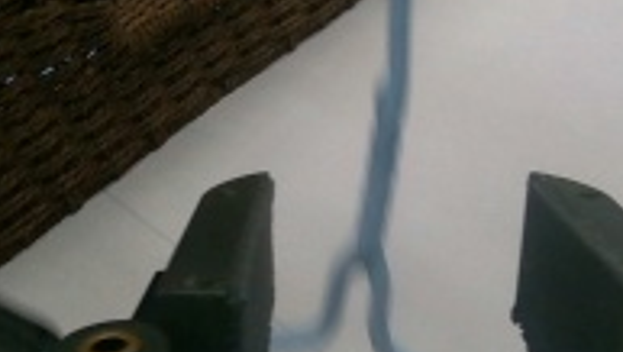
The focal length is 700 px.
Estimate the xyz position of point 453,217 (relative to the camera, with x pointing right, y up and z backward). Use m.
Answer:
(0.060, -0.018, -0.293)

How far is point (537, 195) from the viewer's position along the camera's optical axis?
9.4 centimetres

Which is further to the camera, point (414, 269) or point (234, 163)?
point (234, 163)

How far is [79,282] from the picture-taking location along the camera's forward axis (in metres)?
0.314

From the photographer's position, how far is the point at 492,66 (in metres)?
0.360

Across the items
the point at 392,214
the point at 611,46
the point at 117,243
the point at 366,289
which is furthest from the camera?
the point at 611,46

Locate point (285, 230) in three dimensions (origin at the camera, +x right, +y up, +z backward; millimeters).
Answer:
(-11, -24, -309)

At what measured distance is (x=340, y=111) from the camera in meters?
0.361

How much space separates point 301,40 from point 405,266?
7.06 inches

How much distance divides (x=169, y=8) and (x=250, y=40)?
0.188 feet

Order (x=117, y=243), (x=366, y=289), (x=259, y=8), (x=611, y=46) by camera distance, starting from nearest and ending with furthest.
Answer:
(x=366, y=289) < (x=117, y=243) < (x=611, y=46) < (x=259, y=8)

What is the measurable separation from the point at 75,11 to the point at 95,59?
0.027 meters

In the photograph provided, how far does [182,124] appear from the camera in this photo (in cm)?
37.8

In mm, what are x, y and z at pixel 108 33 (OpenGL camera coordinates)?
(-92, 65, -324)

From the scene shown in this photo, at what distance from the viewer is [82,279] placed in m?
0.315

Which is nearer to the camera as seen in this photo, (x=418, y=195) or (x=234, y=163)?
(x=418, y=195)

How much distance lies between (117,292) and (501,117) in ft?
0.630

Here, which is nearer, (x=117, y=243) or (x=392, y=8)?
(x=117, y=243)

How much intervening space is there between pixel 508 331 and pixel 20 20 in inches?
9.01

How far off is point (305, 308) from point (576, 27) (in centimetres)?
21.4

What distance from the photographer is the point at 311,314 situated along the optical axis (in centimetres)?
27.4

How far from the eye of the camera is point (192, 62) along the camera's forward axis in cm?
37.0

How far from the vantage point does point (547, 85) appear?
1.115ft
